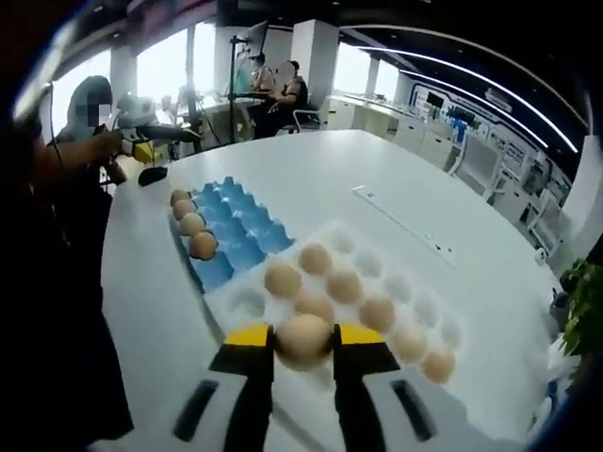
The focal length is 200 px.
- nearest pick (the point at (240, 361), the point at (154, 214)): the point at (240, 361)
- the point at (252, 188) camera range: 0.425m
- shallower of the point at (275, 234) and the point at (322, 271): the point at (322, 271)
- sensor-to-point at (251, 236) distance: 0.269m
- lens-to-point at (381, 331) distance: 0.185m
